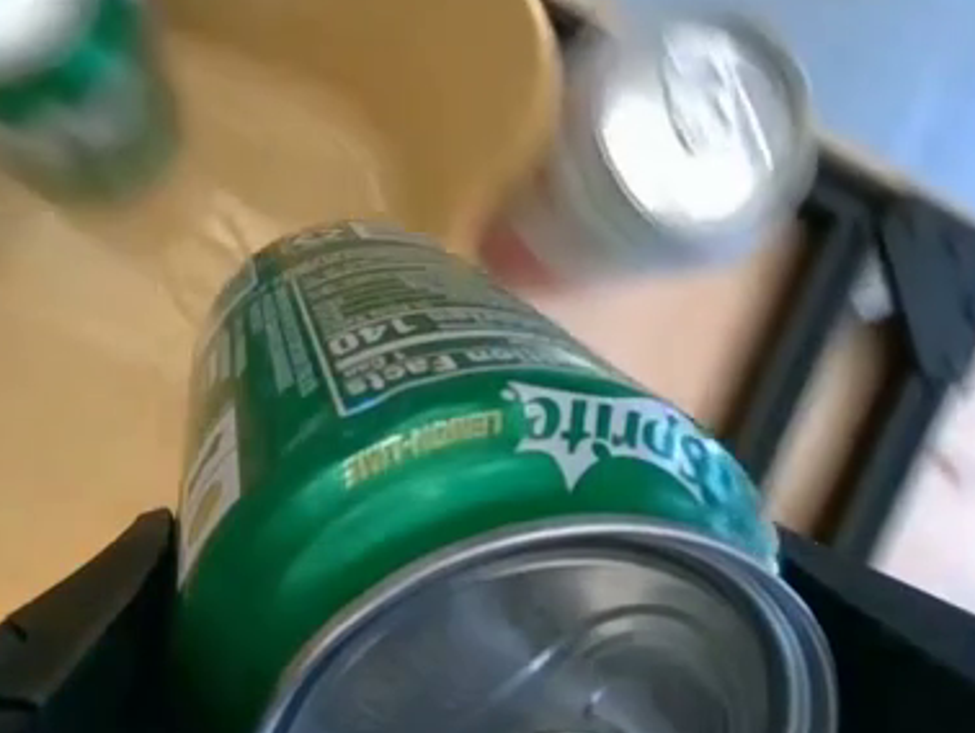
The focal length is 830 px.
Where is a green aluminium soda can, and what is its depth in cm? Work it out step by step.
Location: (504, 685)
Opposite edges: (181, 556), (775, 556)
Span in pixels = 775 - 181 = 594 px
Actual span ≈ 5.7 cm
Depth = focal length · actual span / span in pixels = 830 · 5.7 / 594 = 8.0 cm
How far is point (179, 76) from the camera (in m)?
0.289
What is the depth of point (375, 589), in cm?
6.9
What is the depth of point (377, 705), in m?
0.073
